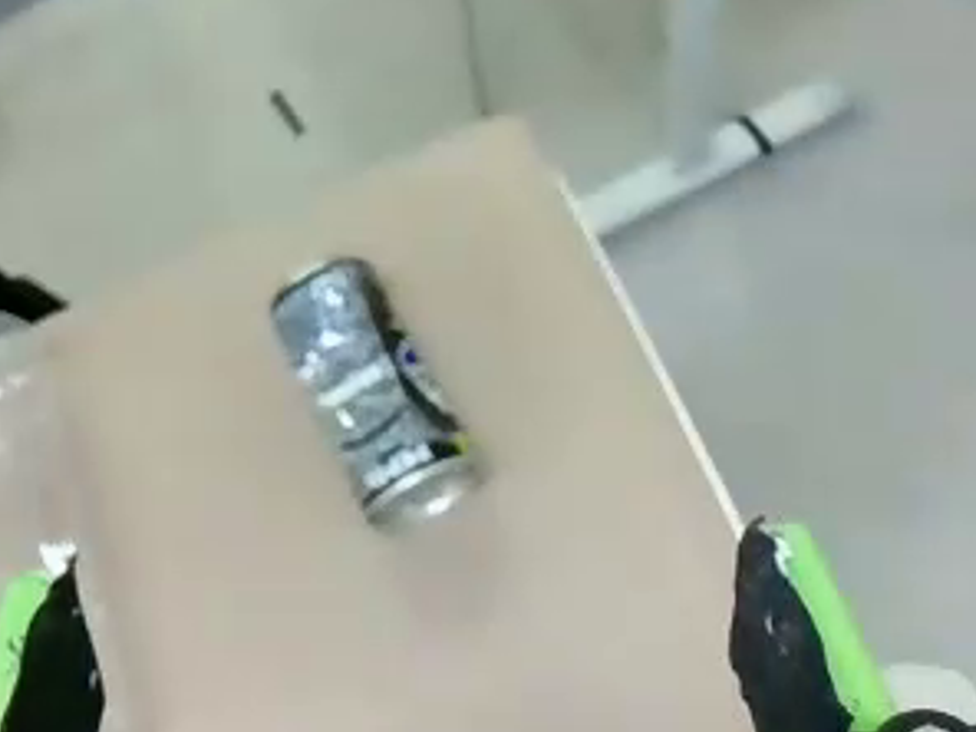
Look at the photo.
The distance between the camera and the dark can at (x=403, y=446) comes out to 47.5 cm.
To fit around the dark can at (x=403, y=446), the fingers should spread 4.8 cm.
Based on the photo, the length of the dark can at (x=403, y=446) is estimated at 11.6 cm.
